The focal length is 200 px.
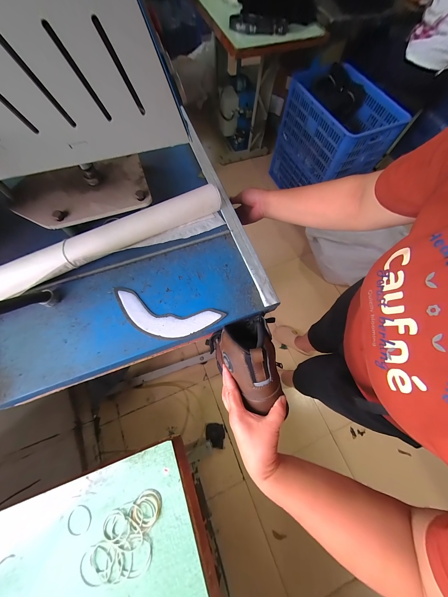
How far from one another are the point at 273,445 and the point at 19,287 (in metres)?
0.47

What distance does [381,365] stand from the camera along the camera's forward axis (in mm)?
249

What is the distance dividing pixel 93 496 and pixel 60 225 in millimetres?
504

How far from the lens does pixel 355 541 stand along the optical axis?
0.23 m

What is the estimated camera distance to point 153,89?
0.728ft

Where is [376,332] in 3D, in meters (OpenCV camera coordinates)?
(0.202, 0.045, 0.265)

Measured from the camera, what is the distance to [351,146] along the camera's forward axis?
40.44 inches

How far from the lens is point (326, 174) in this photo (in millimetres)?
1223

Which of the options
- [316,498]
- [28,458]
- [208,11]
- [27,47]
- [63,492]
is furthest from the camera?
[208,11]

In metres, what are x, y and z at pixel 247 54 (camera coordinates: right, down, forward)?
(0.119, -1.245, 1.016)

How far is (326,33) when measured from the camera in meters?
0.96

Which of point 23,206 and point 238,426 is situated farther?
point 23,206

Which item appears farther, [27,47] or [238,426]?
[238,426]

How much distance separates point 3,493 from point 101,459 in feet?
1.48

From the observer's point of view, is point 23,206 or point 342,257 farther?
point 342,257

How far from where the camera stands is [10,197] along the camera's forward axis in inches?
14.35

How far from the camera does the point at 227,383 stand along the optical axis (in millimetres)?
346

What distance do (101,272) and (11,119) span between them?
0.22m

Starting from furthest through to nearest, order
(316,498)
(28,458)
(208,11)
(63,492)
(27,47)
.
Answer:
(208,11) > (28,458) > (63,492) > (316,498) > (27,47)

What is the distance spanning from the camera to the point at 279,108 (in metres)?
1.58

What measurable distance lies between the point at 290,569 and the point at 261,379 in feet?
4.36

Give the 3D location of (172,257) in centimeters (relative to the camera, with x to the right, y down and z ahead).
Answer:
(-10.2, -8.1, 39.6)

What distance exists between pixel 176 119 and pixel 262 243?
1.23 m
